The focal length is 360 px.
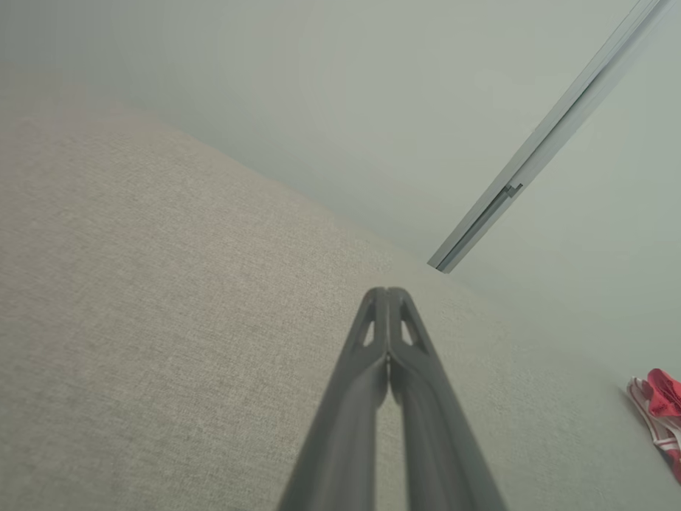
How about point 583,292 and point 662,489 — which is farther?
point 583,292

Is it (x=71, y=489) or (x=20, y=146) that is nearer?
(x=71, y=489)

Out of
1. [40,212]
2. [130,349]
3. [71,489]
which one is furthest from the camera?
[40,212]

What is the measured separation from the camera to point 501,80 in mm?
611

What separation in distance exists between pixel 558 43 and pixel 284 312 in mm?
652

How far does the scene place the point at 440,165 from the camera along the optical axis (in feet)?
2.299

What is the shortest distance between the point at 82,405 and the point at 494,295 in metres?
0.855

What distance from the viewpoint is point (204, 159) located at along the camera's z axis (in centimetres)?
40.8

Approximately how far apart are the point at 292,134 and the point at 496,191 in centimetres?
42.3

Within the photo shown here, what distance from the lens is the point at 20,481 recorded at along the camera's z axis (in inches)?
5.72

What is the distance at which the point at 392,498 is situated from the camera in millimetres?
201

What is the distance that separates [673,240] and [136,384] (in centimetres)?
102.9

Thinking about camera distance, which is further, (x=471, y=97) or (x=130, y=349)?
(x=471, y=97)

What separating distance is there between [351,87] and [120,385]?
1.943 ft

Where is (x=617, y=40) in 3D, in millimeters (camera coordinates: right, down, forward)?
(486, -382, 565)

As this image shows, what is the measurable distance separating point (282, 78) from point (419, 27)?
0.814 ft

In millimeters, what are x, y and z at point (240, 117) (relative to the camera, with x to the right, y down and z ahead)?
(-181, -249, 685)

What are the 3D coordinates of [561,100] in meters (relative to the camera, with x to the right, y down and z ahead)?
(0.410, -0.291, 0.624)

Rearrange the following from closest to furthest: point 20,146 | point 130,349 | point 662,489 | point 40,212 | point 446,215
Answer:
point 130,349, point 40,212, point 20,146, point 662,489, point 446,215

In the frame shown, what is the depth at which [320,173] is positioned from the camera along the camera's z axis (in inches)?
28.66

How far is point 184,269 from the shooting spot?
26.0 centimetres

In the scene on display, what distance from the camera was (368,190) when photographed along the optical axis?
739 millimetres

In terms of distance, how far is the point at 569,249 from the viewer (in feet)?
2.575
